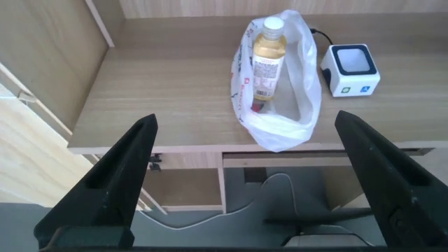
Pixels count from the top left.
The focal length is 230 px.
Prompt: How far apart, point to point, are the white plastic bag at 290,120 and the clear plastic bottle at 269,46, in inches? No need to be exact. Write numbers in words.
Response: Six inches.

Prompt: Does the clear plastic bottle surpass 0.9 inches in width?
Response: Yes.

